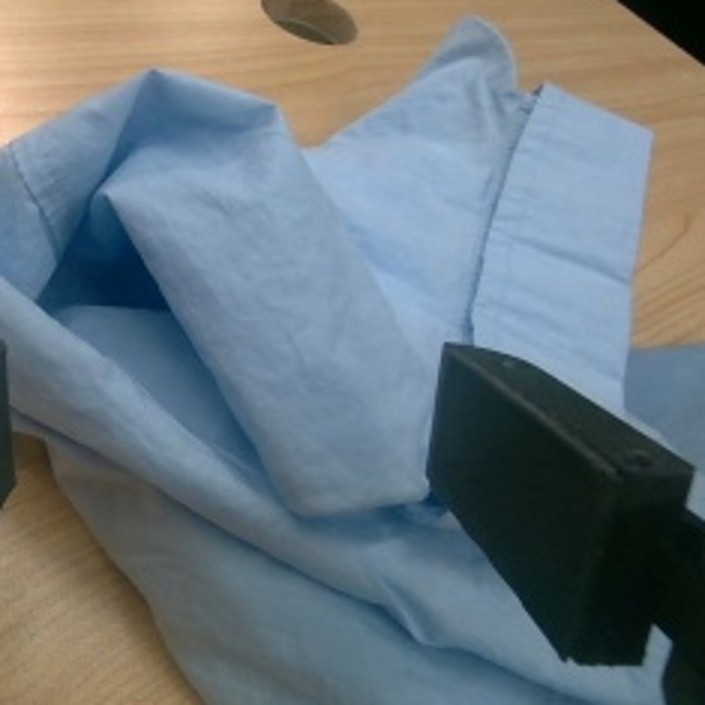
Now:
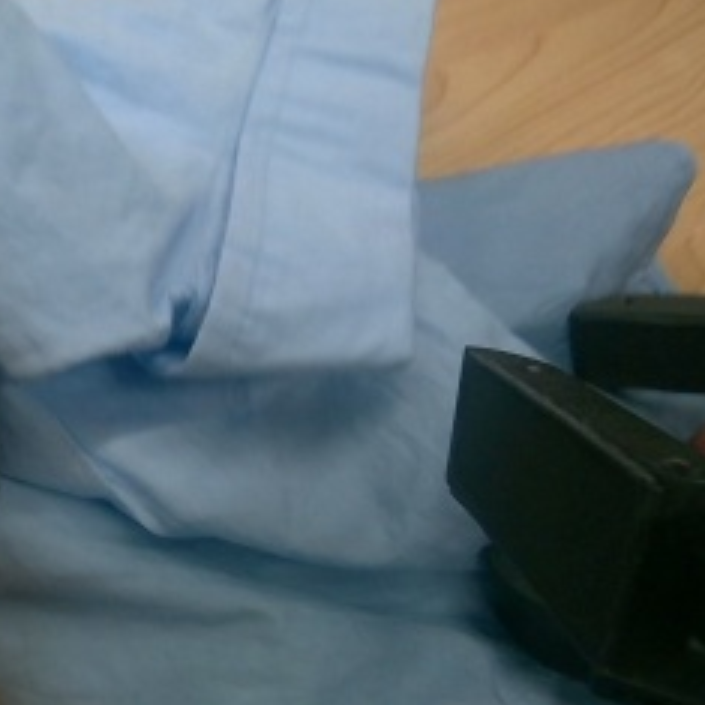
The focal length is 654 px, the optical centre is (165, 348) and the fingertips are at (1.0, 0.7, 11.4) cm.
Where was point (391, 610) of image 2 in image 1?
out of view
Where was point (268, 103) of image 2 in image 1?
[494, 284]
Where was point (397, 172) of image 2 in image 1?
[609, 361]
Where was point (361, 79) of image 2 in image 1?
[574, 272]
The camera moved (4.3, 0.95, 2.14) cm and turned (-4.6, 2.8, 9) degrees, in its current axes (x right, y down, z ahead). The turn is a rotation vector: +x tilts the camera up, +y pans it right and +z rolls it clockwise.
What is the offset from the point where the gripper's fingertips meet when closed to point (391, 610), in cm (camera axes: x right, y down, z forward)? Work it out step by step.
Same point in image 1: out of view, so can't triangulate
Estimated depth ≈ 10.0 cm
Right of the camera = (x − centre x) × depth ÷ focal length = (391 − 165) × 10.0 ÷ 654 = 3.5 cm
Down from the camera = (y − centre y) × depth ÷ focal length = (610 − 348) × 10.0 ÷ 654 = 4.0 cm
Offset = (right, down, depth) − fingertips = (3.5, 4.0, 10.0) − (1.0, 0.7, 11.4) = (2.5, 3.3, -1.4) cm
Between the fingers? no
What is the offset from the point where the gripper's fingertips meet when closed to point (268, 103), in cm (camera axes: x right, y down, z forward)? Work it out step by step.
Same point in image 1: (494, 284)
Lens distortion: small
With the camera's turn undone = (494, 284) rotated by (4.6, -2.8, -9) degrees = (441, 185)
Shift in x = 441 − 268 = 173 px
Pixels from centre = 441 − 165 = 276 px
Depth = (focal length × move right − pixels from centre × move ahead) ÷ shift = (654 × 4.3 − 276 × 2.14) ÷ 173 = (2812.2 − 590.64) ÷ 173 = 2221.56 ÷ 173 = 12.8 cm
Right of the camera = (x − centre x) × depth ÷ focal length = (268 − 165) × 12.8 ÷ 654 = 2.0 cm
Down from the camera = (y − centre y) × depth ÷ focal length = (103 − 348) × 12.8 ÷ 654 = -4.8 cm
Offset = (right, down, depth) − fingertips = (2.0, -4.8, 12.8) − (1.0, 0.7, 11.4) = (1.0, -5.5, 1.4) cm
Between the fingers? no
